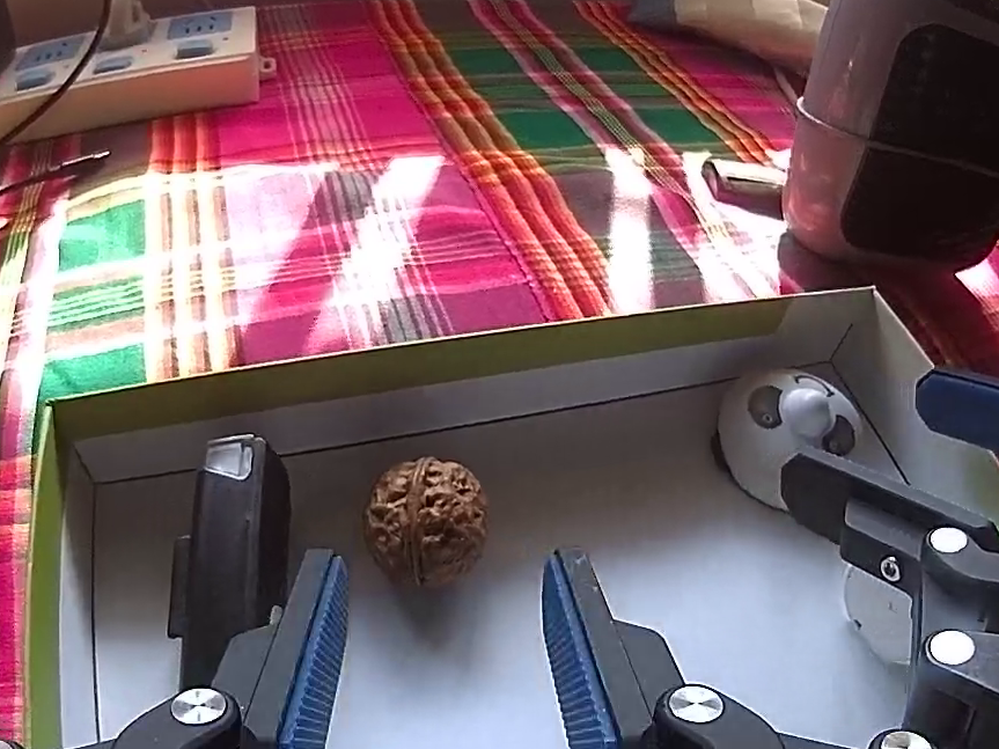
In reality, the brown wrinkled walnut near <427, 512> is 3 cm wide.
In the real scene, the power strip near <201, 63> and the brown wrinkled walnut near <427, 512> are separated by 25 cm, point to point.
